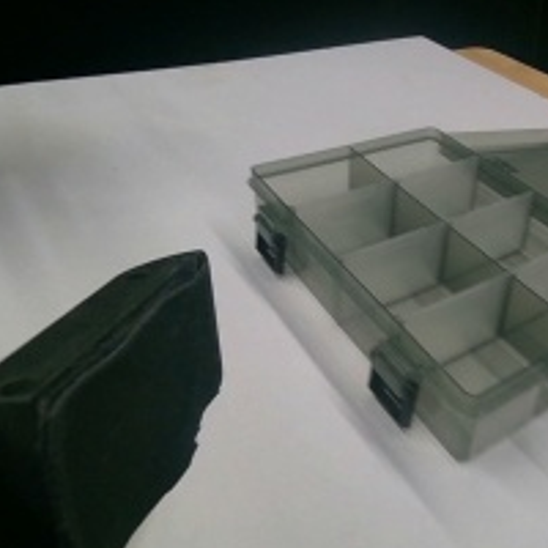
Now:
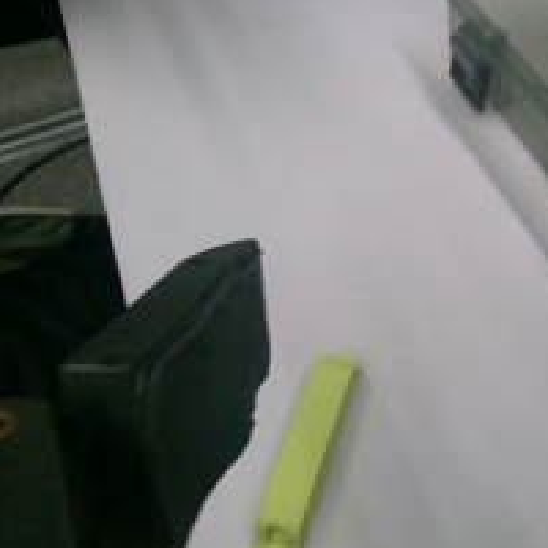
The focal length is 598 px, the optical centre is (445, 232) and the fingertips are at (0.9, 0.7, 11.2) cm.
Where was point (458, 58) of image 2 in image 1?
[261, 233]
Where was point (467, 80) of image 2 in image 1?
[269, 251]
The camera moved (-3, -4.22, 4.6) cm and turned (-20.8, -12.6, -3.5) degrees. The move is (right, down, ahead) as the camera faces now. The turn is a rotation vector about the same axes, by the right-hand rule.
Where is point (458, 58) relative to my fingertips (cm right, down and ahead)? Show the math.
In image 1: (261, 233)
Lens distortion: small
With the camera's turn undone = (261, 233) rotated by (20.8, 12.6, 3.5) degrees = (399, 2)
Parallax in x = 399 - 458 = -59 px
Pixels from centre = 399 - 445 = -46 px
Depth = (focal length · move right - pixels from centre · move ahead) / parallax = (598 · (-3) - (-46) · 4.6) / (-59) = (-1794 - (-211.6)) / (-59) = -1582.4 / (-59) = 26.8 cm
Right of the camera = (x - centre x) · depth / focal length = (458 - 445) · 26.8 / 598 = 0.6 cm
Down from the camera = (y - centre y) · depth / focal length = (58 - 232) · 26.8 / 598 = -7.8 cm
Offset = (right, down, depth) - fingertips = (0.6, -7.8, 26.8) - (0.9, 0.7, 11.2) = (-0.3, -8.5, 15.6) cm
Between the fingers? no
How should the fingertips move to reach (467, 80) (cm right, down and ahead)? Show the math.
In image 1: (269, 251)
Lens distortion: small
With the camera's turn undone = (269, 251) rotated by (20.8, 12.6, 3.5) degrees = (406, 22)
Parallax in x = 406 - 467 = -61 px
Pixels from centre = 406 - 445 = -39 px
Depth = (focal length · move right - pixels from centre · move ahead) / parallax = (598 · (-3) - (-39) · 4.6) / (-61) = (-1794 - (-179.4)) / (-61) = -1614.6 / (-61) = 26.5 cm
Right of the camera = (x - centre x) · depth / focal length = (467 - 445) · 26.5 / 598 = 1.0 cm
Down from the camera = (y - centre y) · depth / focal length = (80 - 232) · 26.5 / 598 = -6.7 cm
Offset = (right, down, depth) - fingertips = (1.0, -6.7, 26.5) - (0.9, 0.7, 11.2) = (0.1, -7.4, 15.3) cm
Between the fingers? no
